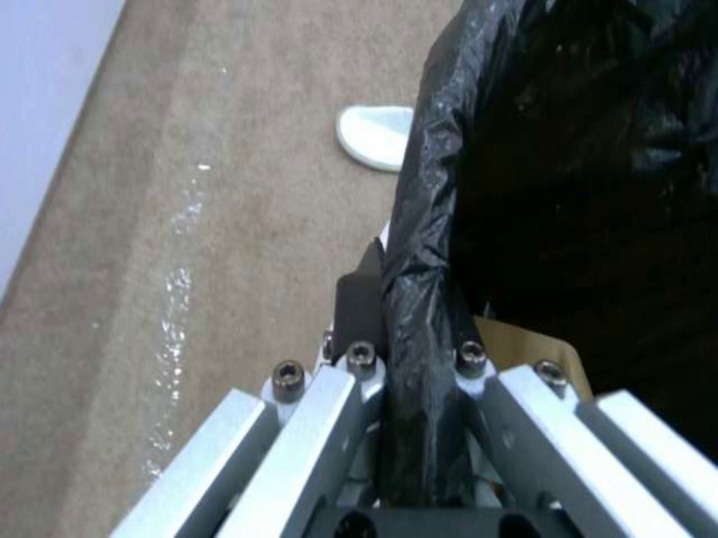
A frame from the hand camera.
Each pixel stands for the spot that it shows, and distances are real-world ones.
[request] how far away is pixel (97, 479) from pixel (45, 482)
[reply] The actual distance between pixel (45, 482) and pixel (97, 479) is close to 5.5 cm.
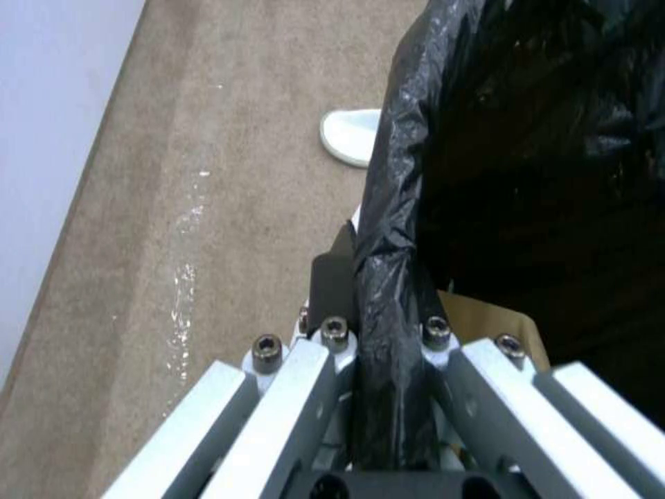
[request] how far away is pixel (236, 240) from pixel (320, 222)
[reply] The actual distance between pixel (320, 222) and pixel (236, 240) is close to 14.6 cm.
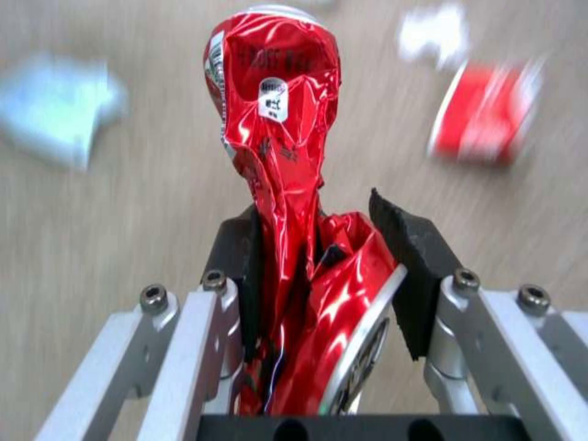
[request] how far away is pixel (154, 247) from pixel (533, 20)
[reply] The actual distance between pixel (533, 20) and pixel (154, 247) is close to 61.9 cm.
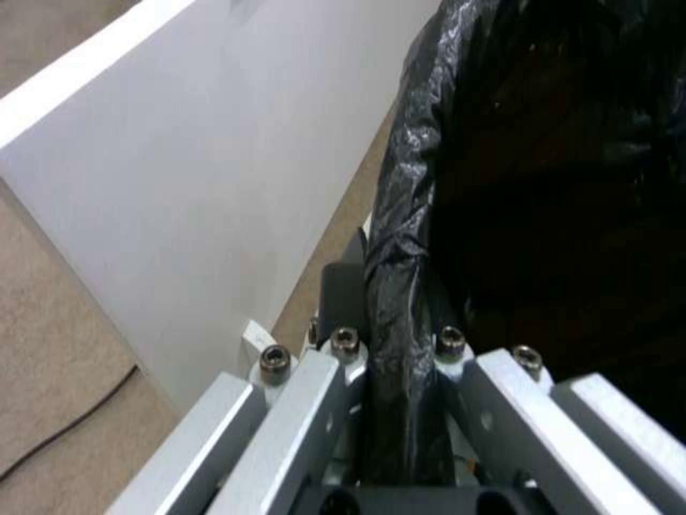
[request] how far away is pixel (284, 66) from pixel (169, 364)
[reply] The actual distance between pixel (169, 364) and pixel (284, 66) is close to 25.3 cm.
